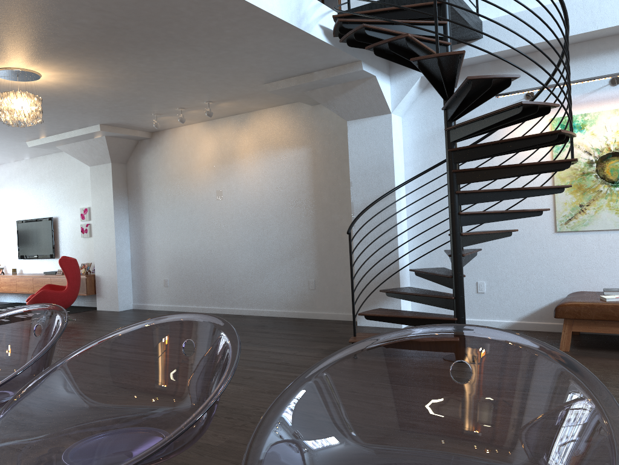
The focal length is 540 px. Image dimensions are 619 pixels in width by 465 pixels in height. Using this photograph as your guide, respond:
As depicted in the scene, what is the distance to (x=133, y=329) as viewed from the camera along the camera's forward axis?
130 centimetres

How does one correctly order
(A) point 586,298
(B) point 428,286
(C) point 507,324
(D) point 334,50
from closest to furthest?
1. (A) point 586,298
2. (D) point 334,50
3. (C) point 507,324
4. (B) point 428,286

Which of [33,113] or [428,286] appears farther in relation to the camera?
[428,286]

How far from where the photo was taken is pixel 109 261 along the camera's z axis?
9275mm

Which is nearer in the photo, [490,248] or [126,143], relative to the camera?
[490,248]

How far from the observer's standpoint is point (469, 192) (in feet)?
15.4

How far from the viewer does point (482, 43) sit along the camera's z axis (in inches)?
226

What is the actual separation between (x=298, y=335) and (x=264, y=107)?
3313 mm

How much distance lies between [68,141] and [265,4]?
19.3ft

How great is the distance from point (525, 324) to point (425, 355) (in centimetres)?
541

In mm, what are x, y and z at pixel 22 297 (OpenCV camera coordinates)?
(-6069, 1375, 11343)

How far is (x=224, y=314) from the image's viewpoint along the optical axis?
8187 mm

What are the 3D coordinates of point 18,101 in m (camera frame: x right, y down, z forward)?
(-2.98, -1.34, 5.49)

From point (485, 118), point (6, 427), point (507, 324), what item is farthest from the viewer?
point (507, 324)

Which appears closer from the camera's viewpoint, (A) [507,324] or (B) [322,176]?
(A) [507,324]

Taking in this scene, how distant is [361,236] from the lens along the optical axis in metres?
6.60

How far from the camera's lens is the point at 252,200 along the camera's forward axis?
7.90 metres

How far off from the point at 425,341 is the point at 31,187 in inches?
463

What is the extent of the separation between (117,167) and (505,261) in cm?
657

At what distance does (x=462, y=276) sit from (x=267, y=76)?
3163 millimetres

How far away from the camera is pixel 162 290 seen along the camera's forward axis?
901 centimetres

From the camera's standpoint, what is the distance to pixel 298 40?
5.04 metres

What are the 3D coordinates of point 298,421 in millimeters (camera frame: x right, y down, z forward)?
(-18, 316, 900)
